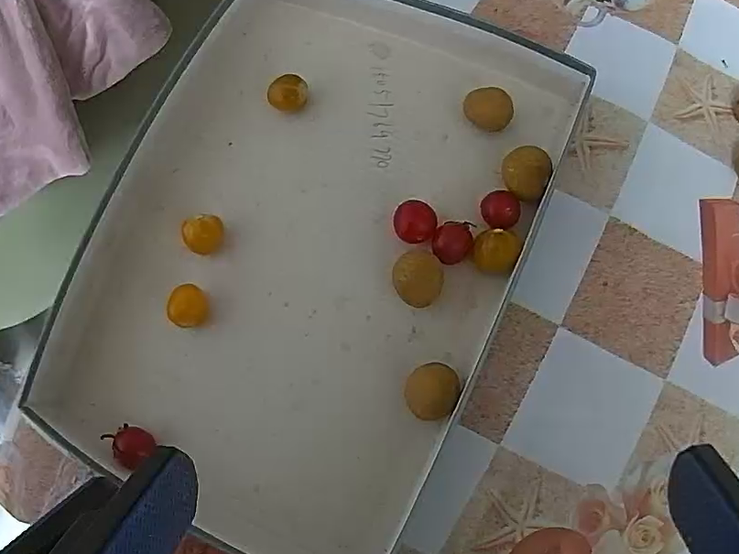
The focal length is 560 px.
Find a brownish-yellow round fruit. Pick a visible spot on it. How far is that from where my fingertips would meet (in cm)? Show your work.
Where the fingertips would meet: at (435, 445), depth ≈ 12.9 cm
Brownish-yellow round fruit: at (431, 391), depth ≈ 25.1 cm
Forward = object depth - fingertip depth = 25.1 - 12.9 = 12.2 cm
Right of the fingertips ≈ -0.1 cm
Down from the fingertips ≈ 0.9 cm
Total distance = sqrt(forward^2 + right^2 + down^2) = sqrt(12.2^2 + (-0.1)^2 + 0.9^2) = 12.2 cm
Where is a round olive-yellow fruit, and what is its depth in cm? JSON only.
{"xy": [527, 163], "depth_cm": 26.9}
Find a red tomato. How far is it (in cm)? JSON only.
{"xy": [416, 222], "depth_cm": 27.0}
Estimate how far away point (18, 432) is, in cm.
26.9
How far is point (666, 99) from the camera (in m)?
0.301
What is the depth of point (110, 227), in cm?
26.7
